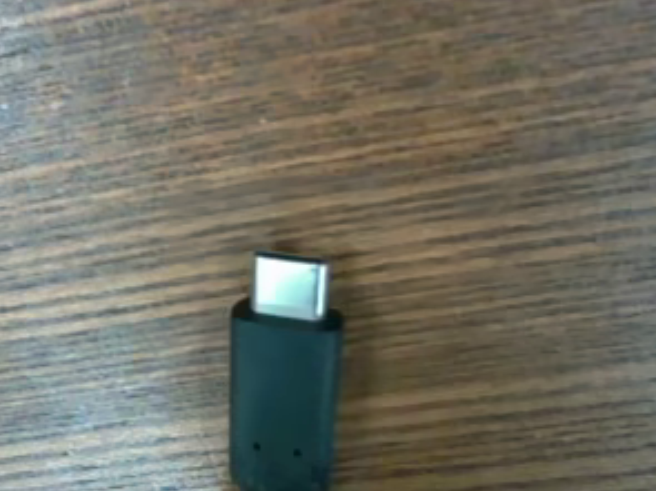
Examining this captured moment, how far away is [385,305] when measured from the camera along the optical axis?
0.08 m

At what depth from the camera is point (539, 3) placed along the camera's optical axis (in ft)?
0.23

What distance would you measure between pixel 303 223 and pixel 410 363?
0.02 metres

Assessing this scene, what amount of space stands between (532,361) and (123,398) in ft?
0.16

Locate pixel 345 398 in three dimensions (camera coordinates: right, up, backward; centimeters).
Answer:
(0.2, -1.9, -8.6)

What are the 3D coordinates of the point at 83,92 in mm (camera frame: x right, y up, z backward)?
(-25, 16, -75)

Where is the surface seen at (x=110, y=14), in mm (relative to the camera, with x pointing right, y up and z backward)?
(-22, 23, -72)

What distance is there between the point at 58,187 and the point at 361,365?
4.0cm

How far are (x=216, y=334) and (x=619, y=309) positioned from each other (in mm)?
46

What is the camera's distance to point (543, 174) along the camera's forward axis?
0.252 ft

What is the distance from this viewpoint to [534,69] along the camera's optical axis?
2.89 inches

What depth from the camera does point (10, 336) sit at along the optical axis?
0.09 meters

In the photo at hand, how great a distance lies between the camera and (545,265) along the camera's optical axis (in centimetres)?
8.0

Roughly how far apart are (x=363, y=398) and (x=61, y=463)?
0.04m

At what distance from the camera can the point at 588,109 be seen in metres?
0.07

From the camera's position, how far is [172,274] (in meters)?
0.08

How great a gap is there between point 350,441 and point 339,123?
3.9cm

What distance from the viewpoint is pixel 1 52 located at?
7.4cm
